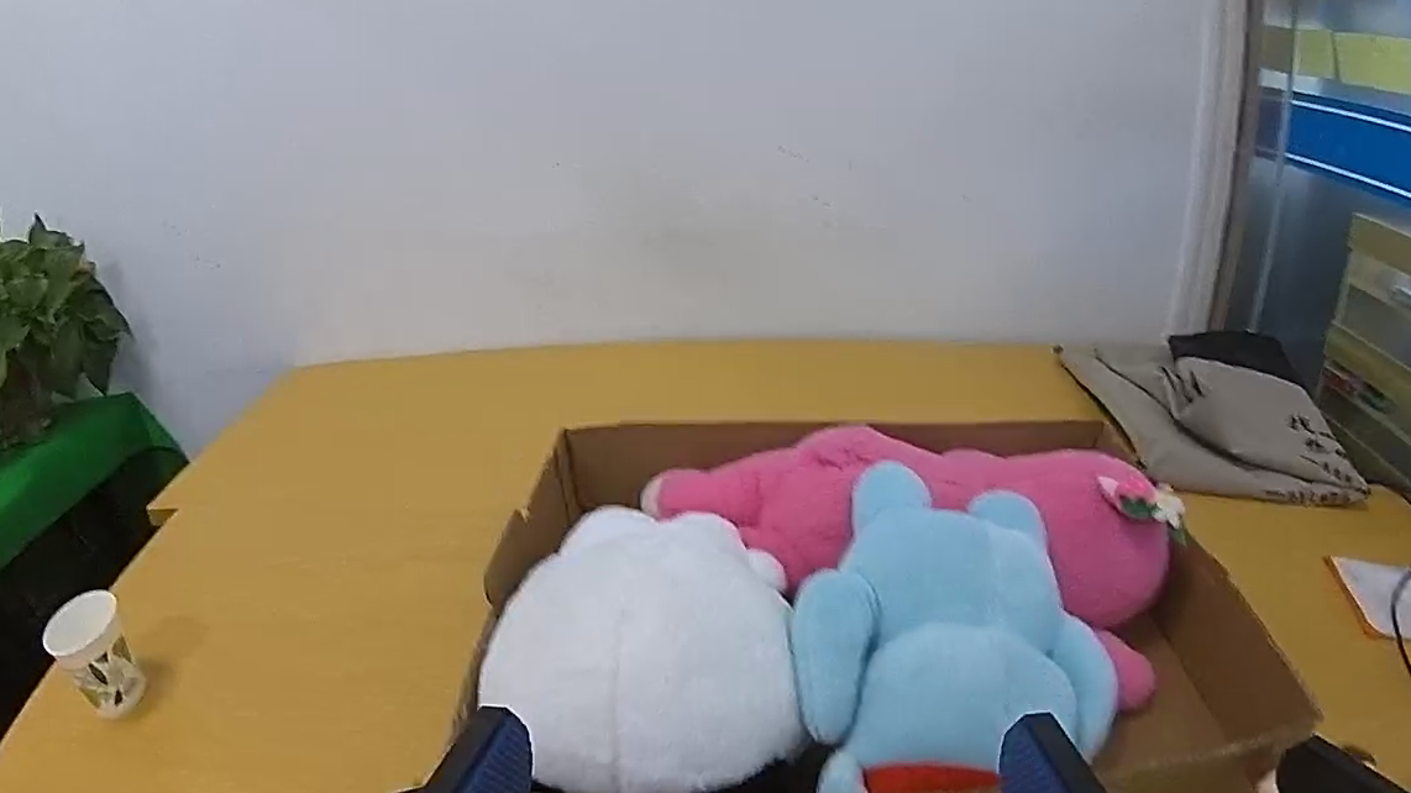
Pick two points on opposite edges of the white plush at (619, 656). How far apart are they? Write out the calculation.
True size ≈ 14.4 cm
Opposite edges: (479, 673), (787, 636)
Size in pixels = √((787 - 479)² + (673 - 636)²) = 310 px
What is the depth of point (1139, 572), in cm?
43.9
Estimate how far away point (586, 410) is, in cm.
79.3
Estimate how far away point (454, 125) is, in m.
0.803
